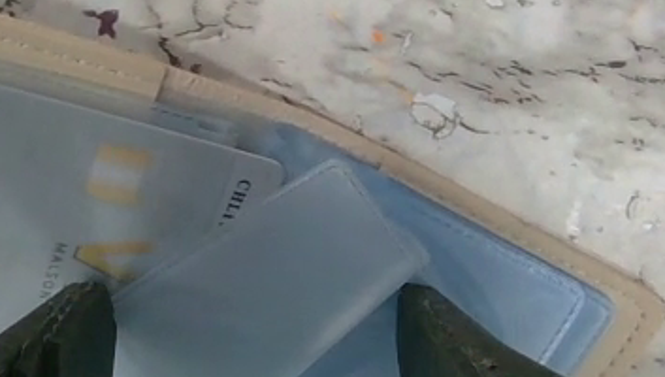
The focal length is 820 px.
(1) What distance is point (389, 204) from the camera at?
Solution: 14.9 centimeters
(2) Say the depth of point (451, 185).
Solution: 15.0 centimeters
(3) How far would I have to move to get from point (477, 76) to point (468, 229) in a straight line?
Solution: 2.8 centimeters
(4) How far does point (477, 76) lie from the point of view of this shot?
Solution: 14.2 centimeters
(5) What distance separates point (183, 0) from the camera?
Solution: 14.5 centimeters
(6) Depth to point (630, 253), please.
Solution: 14.9 centimeters
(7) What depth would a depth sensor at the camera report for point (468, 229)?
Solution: 15.1 centimeters
